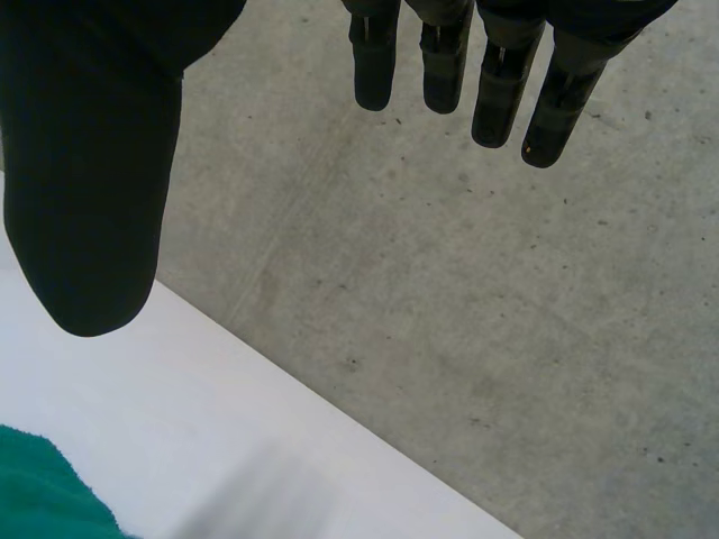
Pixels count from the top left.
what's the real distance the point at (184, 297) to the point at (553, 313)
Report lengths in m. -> It comes to 0.587 meters.
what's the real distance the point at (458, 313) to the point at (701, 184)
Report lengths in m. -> It comes to 0.365 meters.
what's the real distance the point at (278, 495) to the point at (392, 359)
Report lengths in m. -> It comes to 0.284 meters.
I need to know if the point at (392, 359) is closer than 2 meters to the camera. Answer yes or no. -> Yes
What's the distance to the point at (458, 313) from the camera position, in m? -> I'd say 0.660 meters.
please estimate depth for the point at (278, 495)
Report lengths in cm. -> About 45.2 centimeters from the camera.
